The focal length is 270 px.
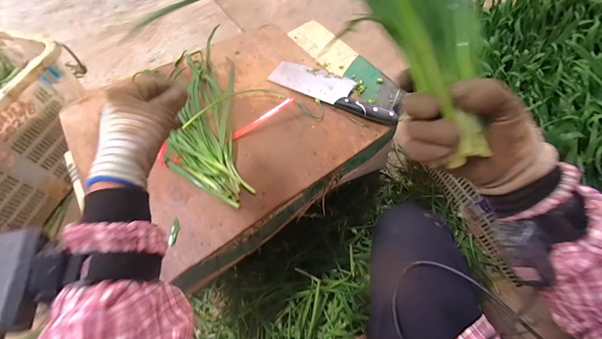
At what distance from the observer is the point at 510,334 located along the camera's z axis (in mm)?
678

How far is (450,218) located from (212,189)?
679mm

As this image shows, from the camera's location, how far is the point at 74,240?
0.697 feet

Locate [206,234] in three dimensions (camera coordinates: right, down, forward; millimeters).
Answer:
(-151, 104, 434)

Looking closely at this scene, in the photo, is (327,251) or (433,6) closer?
(433,6)

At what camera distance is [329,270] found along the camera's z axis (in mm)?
669

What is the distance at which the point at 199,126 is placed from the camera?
0.525 m

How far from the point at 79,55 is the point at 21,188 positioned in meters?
0.752

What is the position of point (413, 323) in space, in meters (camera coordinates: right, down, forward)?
(0.167, 0.228, 0.404)

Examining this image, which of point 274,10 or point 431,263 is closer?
point 431,263

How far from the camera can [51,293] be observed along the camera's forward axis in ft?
0.639

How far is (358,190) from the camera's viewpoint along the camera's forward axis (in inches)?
32.24

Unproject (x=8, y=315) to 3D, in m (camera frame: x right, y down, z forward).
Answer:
(-0.198, 0.098, 0.183)

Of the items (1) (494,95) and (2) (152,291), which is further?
(2) (152,291)

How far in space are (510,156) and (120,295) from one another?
336 millimetres

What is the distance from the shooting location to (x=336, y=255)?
2.215 feet

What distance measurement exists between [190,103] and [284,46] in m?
0.256

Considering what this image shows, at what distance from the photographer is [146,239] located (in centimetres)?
23.3

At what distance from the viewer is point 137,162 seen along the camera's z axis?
25.8 cm

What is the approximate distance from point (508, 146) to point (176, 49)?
4.485 ft

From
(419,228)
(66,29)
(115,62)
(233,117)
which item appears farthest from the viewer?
(66,29)

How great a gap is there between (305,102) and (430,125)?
345 mm

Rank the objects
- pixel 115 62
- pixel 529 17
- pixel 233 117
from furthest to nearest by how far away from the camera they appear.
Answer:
1. pixel 115 62
2. pixel 529 17
3. pixel 233 117
